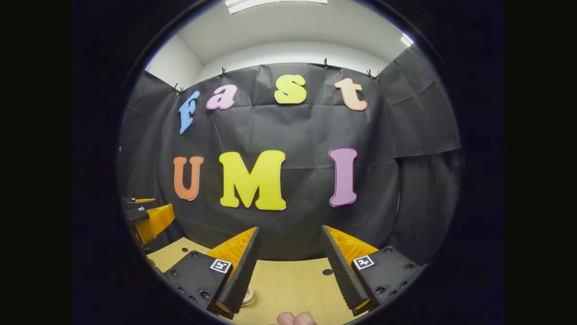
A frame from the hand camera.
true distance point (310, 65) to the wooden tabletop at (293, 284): 143 cm
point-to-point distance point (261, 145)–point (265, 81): 47 cm
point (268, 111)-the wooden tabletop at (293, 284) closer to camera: the wooden tabletop at (293, 284)
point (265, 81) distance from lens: 71 cm
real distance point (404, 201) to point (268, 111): 99 cm
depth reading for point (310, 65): 71 cm
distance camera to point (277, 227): 69 cm
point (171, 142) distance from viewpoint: 77 cm
